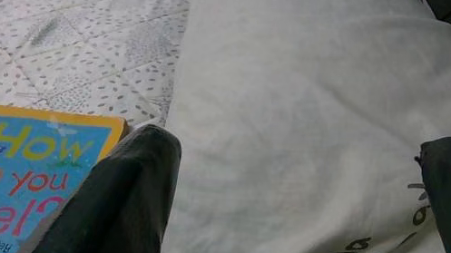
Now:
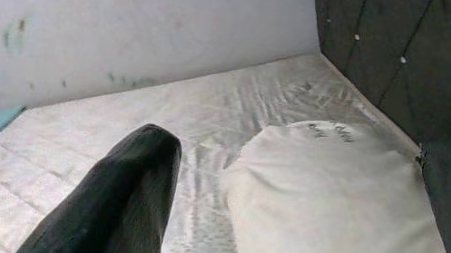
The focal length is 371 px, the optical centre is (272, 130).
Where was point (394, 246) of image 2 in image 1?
[363, 24]
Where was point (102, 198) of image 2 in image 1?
on the gripper
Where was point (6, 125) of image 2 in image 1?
out of view
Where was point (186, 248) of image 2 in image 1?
[140, 19]
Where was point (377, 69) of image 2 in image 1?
out of view
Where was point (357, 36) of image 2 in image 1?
out of view
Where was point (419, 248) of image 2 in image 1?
[391, 34]
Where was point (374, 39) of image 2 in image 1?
out of view
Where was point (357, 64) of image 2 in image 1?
out of view
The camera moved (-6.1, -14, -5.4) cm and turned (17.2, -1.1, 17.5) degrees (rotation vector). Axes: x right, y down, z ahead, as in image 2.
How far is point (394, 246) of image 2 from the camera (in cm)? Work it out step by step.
Match in image 1: (363, 24)
Lens distortion: small
With the camera's turn undone = (363, 24) rotated by (-17.2, 1.1, -17.5) degrees = (348, 114)
Disparity in y = 114 - 246 = -132 px
Pixels from centre = 114 - 130 = -16 px
Depth = (focal length · move down - pixels from centre · move ahead) / disparity = (371 · (-14) - (-16) · (-5.4)) / (-132) = (-5194 - 86.4) / (-132) = -5280.4 / (-132) = 40.0 cm
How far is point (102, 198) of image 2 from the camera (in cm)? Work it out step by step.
Match in image 1: it moves with the camera, so can't triangulate
Depth by eye ≈ 6.5 cm
